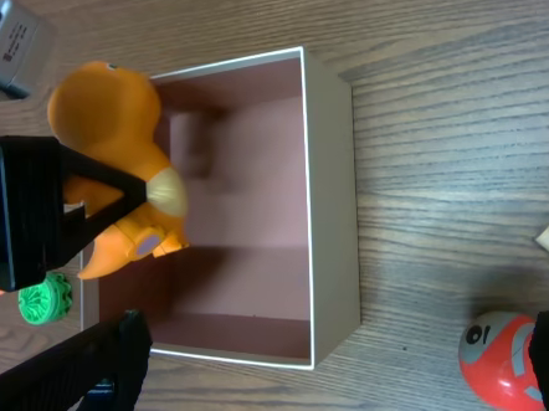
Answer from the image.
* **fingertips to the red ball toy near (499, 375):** 9.2 centimeters right, 11.7 centimeters down and 8.8 centimeters forward.
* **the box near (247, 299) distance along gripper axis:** 20.5 centimeters.
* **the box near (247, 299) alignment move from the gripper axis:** 7.7 centimeters left and 16.4 centimeters down.
